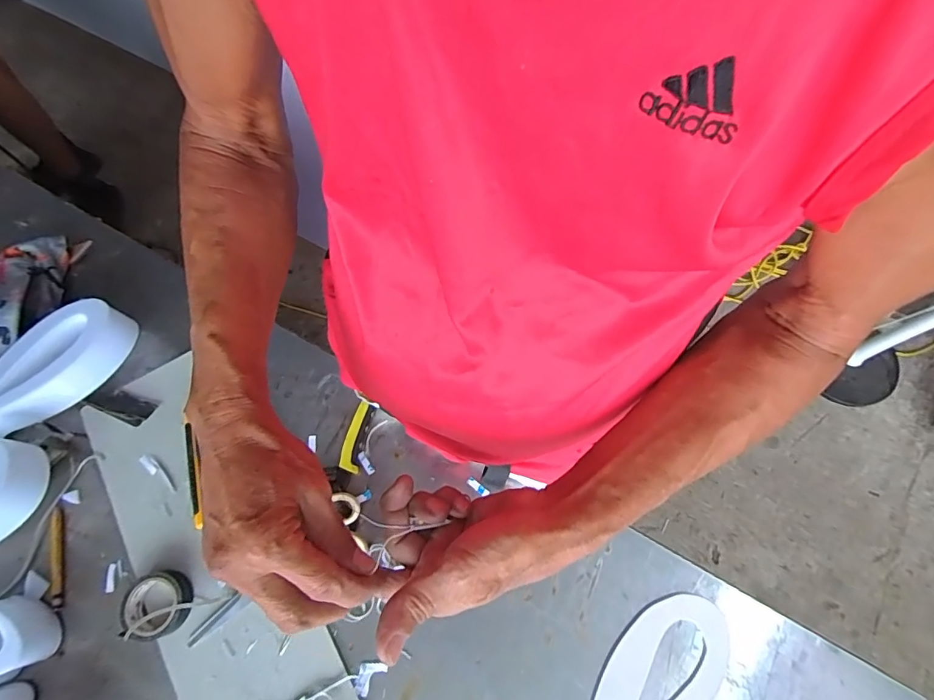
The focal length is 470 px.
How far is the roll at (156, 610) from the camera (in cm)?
43.4
